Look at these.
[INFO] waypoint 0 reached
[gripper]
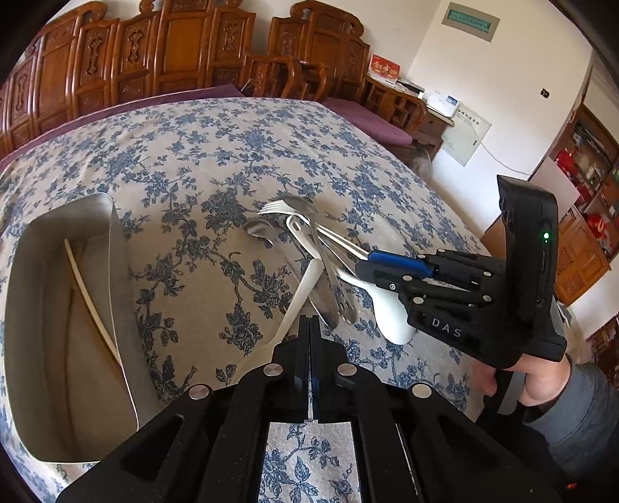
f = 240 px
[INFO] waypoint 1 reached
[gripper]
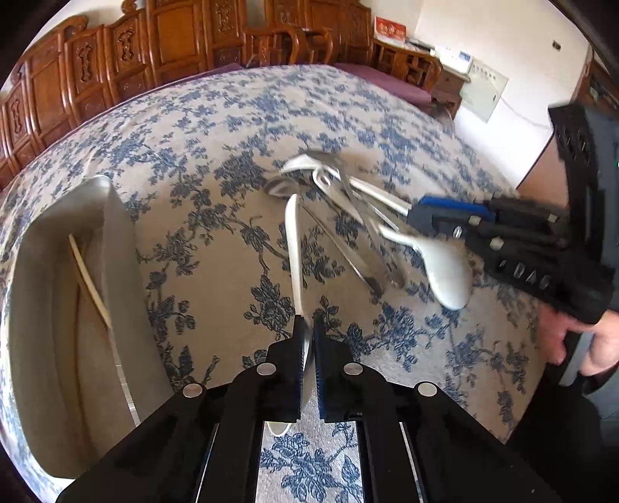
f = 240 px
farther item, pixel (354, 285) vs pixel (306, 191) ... Pixel (306, 191).
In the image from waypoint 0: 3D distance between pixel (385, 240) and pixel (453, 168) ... 165.5 centimeters.
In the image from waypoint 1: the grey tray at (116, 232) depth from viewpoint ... 11.9 centimeters.
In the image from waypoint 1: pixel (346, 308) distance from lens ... 15.4 centimeters.
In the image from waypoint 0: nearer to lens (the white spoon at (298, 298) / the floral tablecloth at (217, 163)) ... The white spoon.
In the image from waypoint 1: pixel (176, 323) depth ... 13.4 centimeters.
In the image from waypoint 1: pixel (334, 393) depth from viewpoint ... 6.5 centimeters.
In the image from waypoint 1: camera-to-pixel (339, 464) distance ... 10.0 centimeters.
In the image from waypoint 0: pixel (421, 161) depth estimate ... 150.8 centimeters.
